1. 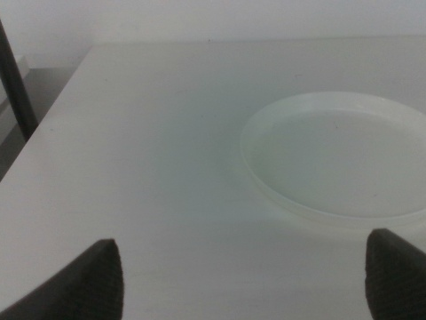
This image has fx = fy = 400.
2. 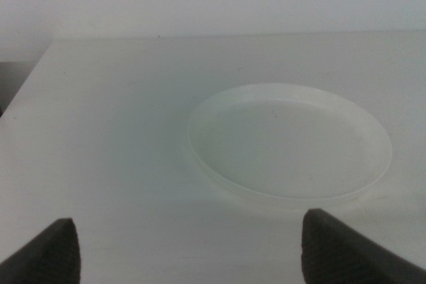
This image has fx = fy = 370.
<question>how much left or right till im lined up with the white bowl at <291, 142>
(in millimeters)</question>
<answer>right 107mm</answer>
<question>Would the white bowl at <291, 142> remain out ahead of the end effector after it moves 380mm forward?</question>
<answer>no</answer>
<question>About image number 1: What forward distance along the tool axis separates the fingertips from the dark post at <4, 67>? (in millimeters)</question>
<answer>approximately 290mm</answer>
